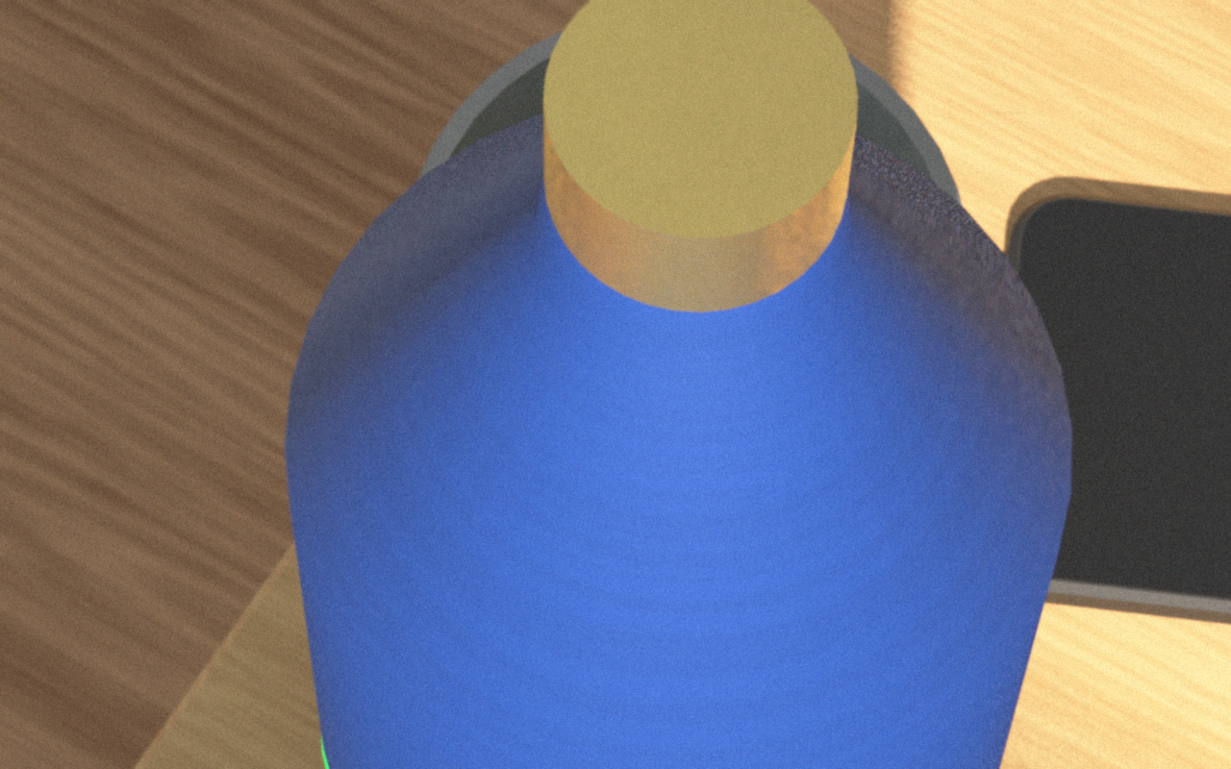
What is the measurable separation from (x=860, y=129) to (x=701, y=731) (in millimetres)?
208

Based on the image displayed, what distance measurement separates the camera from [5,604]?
141.7cm

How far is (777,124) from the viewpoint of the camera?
41.4 centimetres

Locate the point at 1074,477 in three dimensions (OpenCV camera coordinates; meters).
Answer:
(0.077, 0.016, 0.730)

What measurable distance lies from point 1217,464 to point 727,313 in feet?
1.055

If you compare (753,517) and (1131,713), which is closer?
(753,517)

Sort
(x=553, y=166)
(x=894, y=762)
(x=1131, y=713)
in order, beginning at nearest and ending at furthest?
(x=553, y=166), (x=894, y=762), (x=1131, y=713)

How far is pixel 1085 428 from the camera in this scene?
734 mm

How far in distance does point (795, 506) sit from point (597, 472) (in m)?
0.021

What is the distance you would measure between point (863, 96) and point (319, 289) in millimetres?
833

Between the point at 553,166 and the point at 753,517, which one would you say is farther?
the point at 753,517

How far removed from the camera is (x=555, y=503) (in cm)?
44.6

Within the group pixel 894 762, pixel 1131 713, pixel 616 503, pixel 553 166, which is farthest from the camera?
pixel 1131 713

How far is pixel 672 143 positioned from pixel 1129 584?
32.4cm

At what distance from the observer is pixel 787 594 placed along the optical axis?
0.451 metres

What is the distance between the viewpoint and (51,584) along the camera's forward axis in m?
1.420

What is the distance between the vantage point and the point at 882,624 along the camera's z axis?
1.508 ft

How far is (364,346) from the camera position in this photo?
471 mm

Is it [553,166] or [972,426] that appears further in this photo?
[972,426]

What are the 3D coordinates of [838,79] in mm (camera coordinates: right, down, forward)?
(21, -29, 416)

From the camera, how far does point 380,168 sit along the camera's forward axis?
4.879 feet

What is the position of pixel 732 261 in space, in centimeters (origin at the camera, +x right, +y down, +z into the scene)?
(1.1, -1.2, 41.4)
